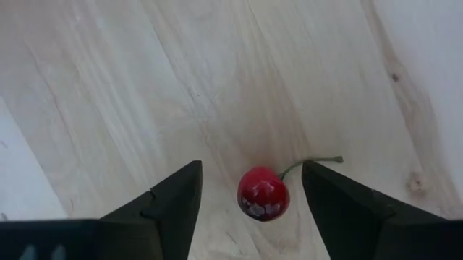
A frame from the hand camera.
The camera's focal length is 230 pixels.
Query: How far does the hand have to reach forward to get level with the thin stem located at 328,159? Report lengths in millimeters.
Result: 5
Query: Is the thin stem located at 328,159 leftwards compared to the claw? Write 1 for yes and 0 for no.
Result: 0
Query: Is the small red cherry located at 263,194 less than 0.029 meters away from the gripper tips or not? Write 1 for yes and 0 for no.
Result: 1
